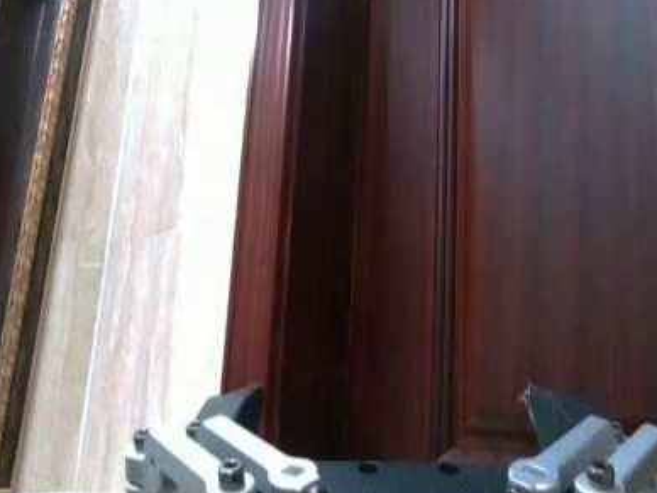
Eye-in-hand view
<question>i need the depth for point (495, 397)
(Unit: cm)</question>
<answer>48.9 cm</answer>
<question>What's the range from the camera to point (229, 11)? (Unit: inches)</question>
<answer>30.2 in</answer>
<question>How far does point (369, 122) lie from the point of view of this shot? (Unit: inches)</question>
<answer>26.4 in</answer>
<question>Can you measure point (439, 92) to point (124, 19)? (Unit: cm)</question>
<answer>62.8 cm</answer>
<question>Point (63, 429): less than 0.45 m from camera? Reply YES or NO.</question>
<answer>NO</answer>
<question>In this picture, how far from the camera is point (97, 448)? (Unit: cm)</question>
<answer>77.4 cm</answer>
